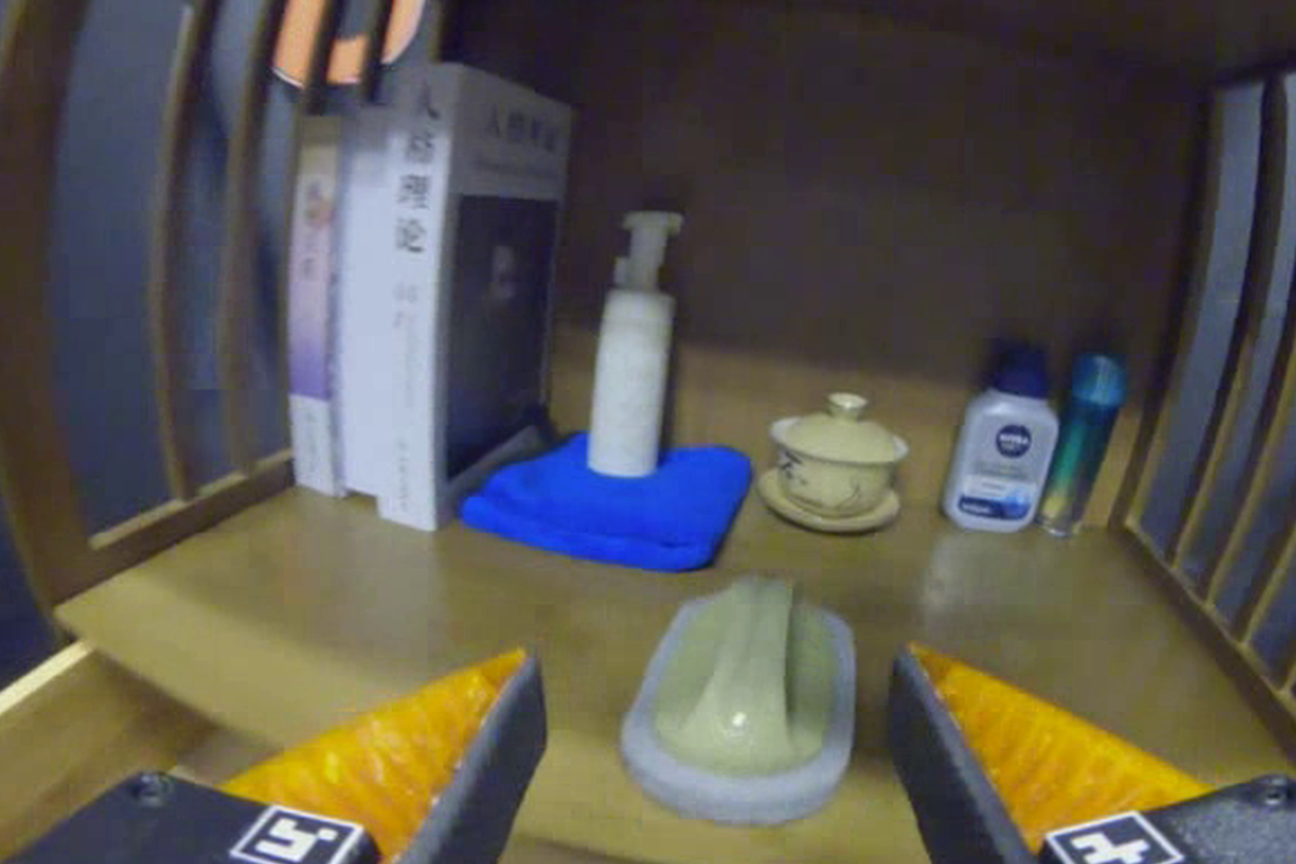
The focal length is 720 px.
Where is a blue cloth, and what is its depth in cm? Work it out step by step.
Position in the image: (549, 502)
Opposite edges: (477, 491), (735, 512)
Apparent size = sqrt((735 - 477)^2 + (512 - 491)^2) = 259 px
Actual size: about 14.4 cm
Distance = focal length * actual size / apparent size = 720 * 14.4 / 259 = 40.0 cm
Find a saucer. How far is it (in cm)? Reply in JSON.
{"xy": [768, 486], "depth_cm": 44.0}
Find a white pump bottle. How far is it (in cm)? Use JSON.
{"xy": [639, 307], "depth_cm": 43.3}
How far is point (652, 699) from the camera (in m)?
0.216
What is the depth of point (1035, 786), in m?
0.087
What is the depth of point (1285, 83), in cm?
27.0
